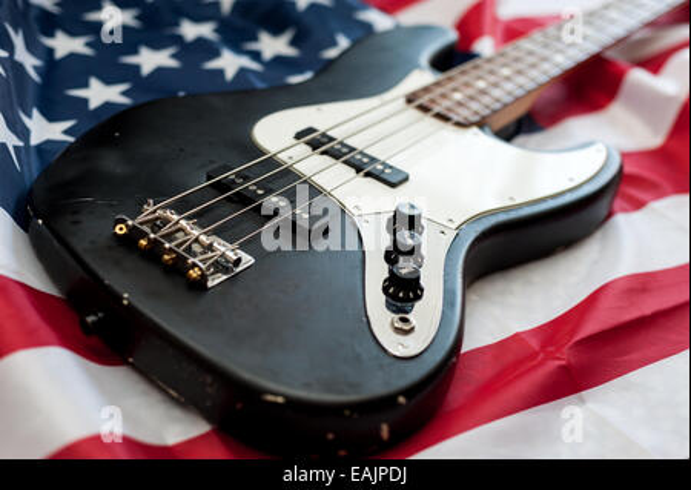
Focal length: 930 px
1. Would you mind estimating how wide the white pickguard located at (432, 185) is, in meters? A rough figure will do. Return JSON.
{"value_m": 0.21}
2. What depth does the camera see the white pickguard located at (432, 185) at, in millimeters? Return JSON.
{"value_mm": 669}
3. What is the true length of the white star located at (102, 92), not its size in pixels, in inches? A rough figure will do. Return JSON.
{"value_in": 2}
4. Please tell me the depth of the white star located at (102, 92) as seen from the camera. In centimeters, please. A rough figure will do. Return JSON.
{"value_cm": 81}
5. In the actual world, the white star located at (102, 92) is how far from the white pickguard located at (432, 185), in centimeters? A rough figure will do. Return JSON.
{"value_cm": 32}
